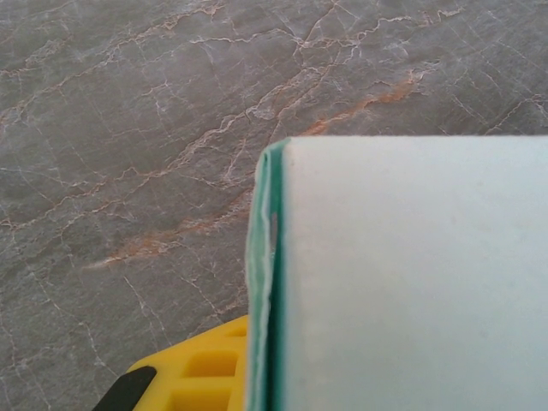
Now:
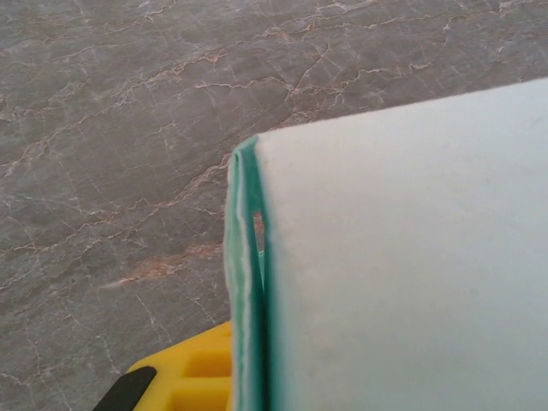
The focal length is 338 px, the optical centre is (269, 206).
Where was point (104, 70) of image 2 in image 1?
[87, 26]
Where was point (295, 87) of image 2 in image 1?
[305, 40]
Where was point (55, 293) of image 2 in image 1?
[32, 274]
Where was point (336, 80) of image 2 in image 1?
[352, 30]
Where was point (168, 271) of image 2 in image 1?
[160, 249]
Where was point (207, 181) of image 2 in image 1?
[204, 147]
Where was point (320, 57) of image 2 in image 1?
[333, 6]
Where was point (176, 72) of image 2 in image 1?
[169, 26]
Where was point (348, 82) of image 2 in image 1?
[365, 33]
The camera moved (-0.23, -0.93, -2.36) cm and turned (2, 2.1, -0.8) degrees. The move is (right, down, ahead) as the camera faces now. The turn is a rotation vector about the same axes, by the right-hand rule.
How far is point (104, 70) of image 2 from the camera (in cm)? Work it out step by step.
In image 1: (87, 26)
Lens distortion: small
With the camera's turn undone = (87, 26) rotated by (-2, -2.1, 0.8) degrees = (77, 35)
Shift in y = 35 - 70 = -35 px
Pixels from centre = 35 - 206 = -171 px
Depth = (focal length · move down - pixels from centre · move ahead) / shift = (338 · (-0.93) - (-171) · (-2.36)) / (-35) = (-314.34 - 403.56) / (-35) = -717.9 / (-35) = 20.5 cm
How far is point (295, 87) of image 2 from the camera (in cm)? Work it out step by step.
In image 1: (305, 40)
Lens distortion: small
With the camera's turn undone = (305, 40) rotated by (-2, -2.1, 0.8) degrees = (294, 55)
Shift in y = 55 - 87 = -32 px
Pixels from centre = 55 - 206 = -151 px
Depth = (focal length · move down - pixels from centre · move ahead) / shift = (338 · (-0.93) - (-151) · (-2.36)) / (-32) = (-314.34 - 356.36) / (-32) = -670.7 / (-32) = 21.0 cm
